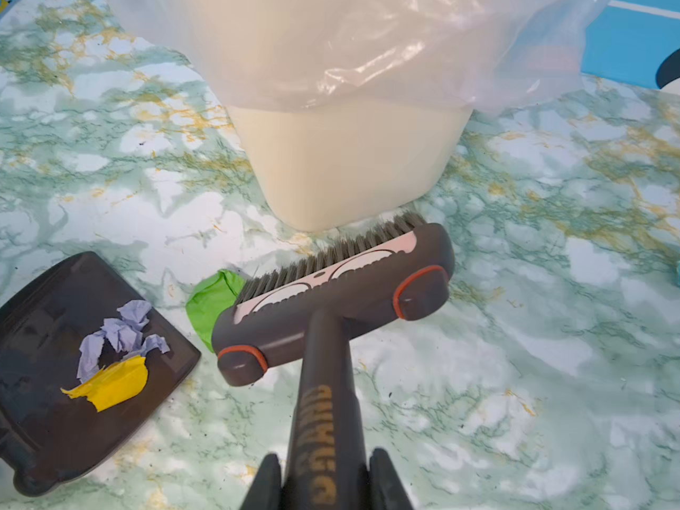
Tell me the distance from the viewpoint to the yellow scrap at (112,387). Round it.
approximately 27 centimetres
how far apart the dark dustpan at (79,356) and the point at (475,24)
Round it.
approximately 35 centimetres
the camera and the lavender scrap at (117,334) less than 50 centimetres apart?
yes
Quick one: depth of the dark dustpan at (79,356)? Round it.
approximately 29 centimetres
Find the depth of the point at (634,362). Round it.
approximately 30 centimetres
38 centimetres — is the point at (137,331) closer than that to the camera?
yes
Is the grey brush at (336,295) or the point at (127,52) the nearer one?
the grey brush at (336,295)
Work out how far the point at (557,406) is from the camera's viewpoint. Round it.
approximately 29 centimetres
